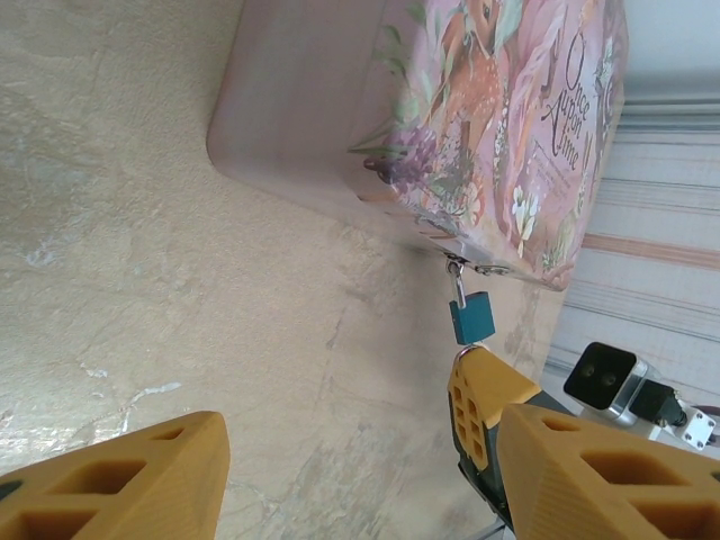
Between the tin @ (x=316, y=101) and point (x=428, y=466), what's the distance (m)? Just the number.
=> 0.356
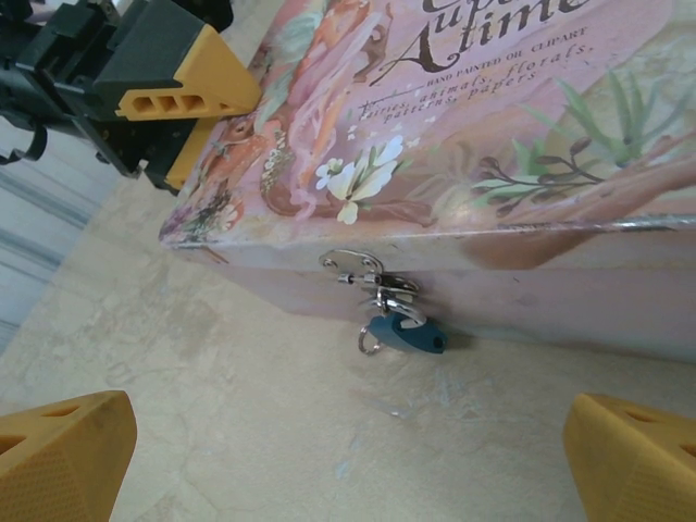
Between the worktop @ (x=218, y=413) and the hasp @ (x=365, y=266), what's the distance (m)? Just the number.
=> 0.168
